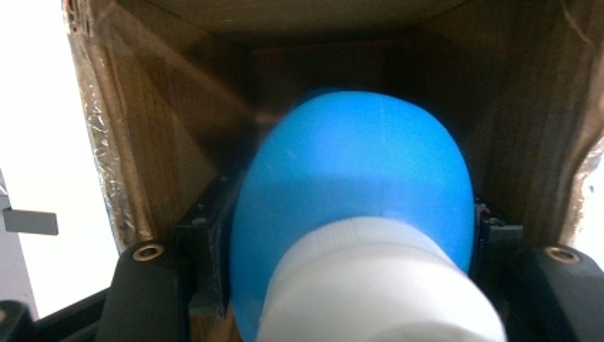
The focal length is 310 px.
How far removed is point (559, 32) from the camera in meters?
0.066

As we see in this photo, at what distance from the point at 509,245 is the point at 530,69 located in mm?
43

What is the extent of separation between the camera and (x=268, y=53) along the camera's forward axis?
0.705 ft

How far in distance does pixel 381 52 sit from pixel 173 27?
0.552 ft

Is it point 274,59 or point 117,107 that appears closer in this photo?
point 117,107

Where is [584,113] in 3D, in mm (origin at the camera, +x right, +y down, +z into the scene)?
(56, -12, 61)

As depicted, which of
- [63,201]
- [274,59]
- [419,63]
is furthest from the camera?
[63,201]

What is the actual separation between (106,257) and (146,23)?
0.930ft

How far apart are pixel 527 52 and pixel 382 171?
50 millimetres

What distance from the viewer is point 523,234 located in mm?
68

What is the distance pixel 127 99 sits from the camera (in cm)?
6.5

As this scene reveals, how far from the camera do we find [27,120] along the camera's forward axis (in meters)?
0.246

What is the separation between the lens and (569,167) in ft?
0.212

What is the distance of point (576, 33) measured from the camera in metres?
0.062

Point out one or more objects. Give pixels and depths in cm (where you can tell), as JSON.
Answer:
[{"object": "blue bottle", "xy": [356, 193], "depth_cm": 6.5}, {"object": "white cap", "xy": [378, 284]}]

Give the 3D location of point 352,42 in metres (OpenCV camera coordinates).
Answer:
(0.034, -0.089, 0.212)

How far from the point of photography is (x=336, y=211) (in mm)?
66

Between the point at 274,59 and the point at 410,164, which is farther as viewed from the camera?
the point at 274,59
